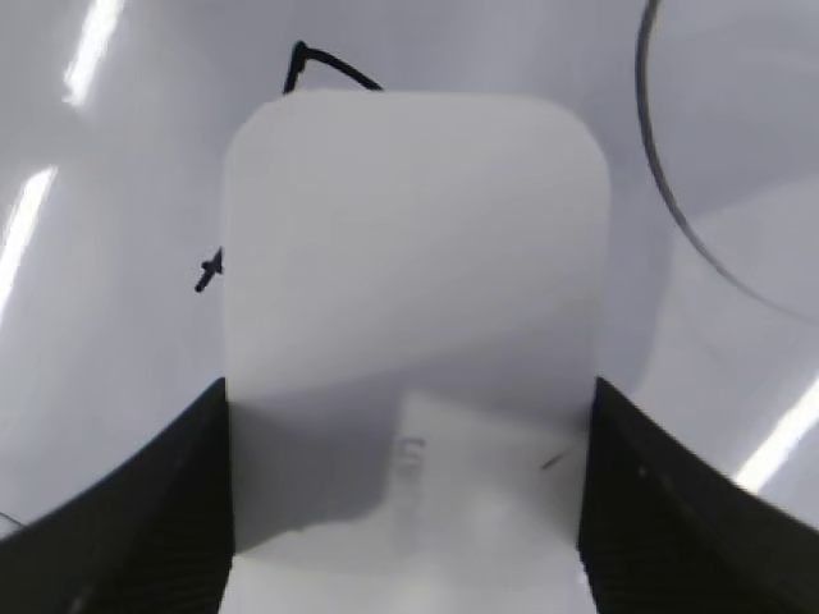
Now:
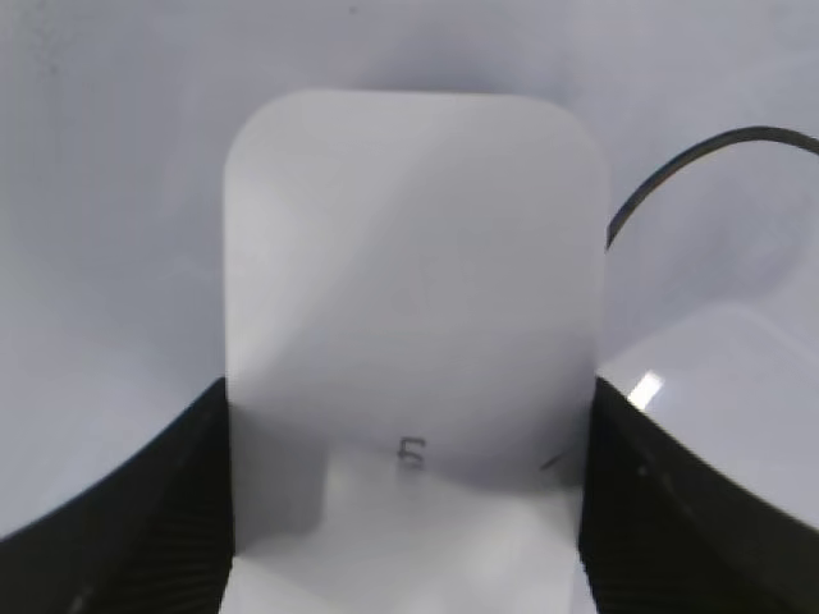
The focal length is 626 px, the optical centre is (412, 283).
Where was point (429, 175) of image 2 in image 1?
out of view
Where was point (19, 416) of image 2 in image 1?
[207, 192]
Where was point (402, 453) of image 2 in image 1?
moved
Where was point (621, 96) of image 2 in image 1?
out of view
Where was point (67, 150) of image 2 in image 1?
out of view
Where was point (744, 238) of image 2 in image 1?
out of view
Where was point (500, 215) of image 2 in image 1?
out of view
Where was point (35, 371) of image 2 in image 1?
[216, 156]
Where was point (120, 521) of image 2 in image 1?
on the gripper
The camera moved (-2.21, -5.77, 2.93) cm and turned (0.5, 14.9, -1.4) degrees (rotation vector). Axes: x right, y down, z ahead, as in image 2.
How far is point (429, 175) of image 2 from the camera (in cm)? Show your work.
Same point in image 1: out of view, so can't triangulate
Depth by eye ≈ 10.1 cm
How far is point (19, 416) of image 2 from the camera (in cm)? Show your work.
Same point in image 1: (207, 192)
Lens distortion: small
Without the rotation = (207, 192) rotated by (-0.5, -14.9, 1.4) degrees = (8, 178)
Disparity in y = 178 - 416 = -238 px
Pixels from centre = 178 - 283 = -105 px
Depth = (focal length · move down - pixels from centre · move ahead) / disparity = (626 · (-5.77) - (-105) · 2.93) / (-238) = (-3612.02 - (-307.65)) / (-238) = -3304.37 / (-238) = 13.9 cm
